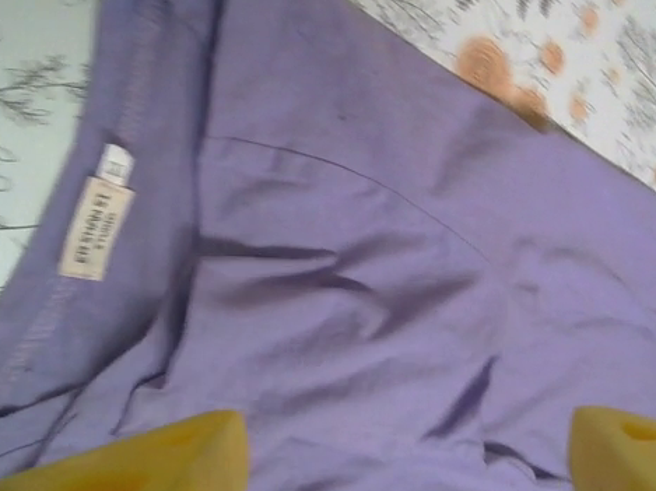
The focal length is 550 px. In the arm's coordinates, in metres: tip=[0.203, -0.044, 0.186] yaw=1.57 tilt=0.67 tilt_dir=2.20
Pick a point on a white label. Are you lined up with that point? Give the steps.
White label: pixel (102, 207)
Spot straight below the gripper: (195, 287)
Error right in the image ≈ -0.035 m
Error up in the image ≈ 0.036 m
Image right, in the arm's axes = (cos(yaw), sin(yaw)) = (cos(1.57), sin(1.57)) = (0.001, 1.000)
Image up, in the arm's axes = (-sin(yaw), cos(yaw)) = (-1.000, 0.001)
Move = error right × image right + error up × image up = -0.035 × (0.001, 1.000) + 0.036 × (-1.000, 0.001) = (-0.036, -0.035) m
Target = tip + move = (0.203, -0.044) + (-0.036, -0.035) = (0.167, -0.079) m
Length of the move = √((-0.036)² + (-0.035)²) = 0.050 m
Lined up (within 0.02 m)? 0.050 ≥ 0.02, so no
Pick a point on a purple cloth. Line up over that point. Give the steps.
Purple cloth: pixel (360, 260)
Spot straight below the gripper: (195, 287)
Error right in the image ≈ 0.081 m
Error up in the image ≈ 0.005 m
Image right, in the arm's axes = (cos(yaw), sin(yaw)) = (cos(1.57), sin(1.57)) = (0.001, 1.000)
Image up, in the arm's axes = (-sin(yaw), cos(yaw)) = (-1.000, 0.001)
Move = error right × image right + error up × image up = 0.081 × (0.001, 1.000) + 0.005 × (-1.000, 0.001) = (-0.005, 0.081) m
Target = tip + move = (0.203, -0.044) + (-0.005, 0.081) = (0.198, 0.037) m
Length of the move = √((-0.005)² + 0.081²) = 0.081 m
Lined up before the move (within 0.02 m)? 0.081 ≥ 0.02, so no
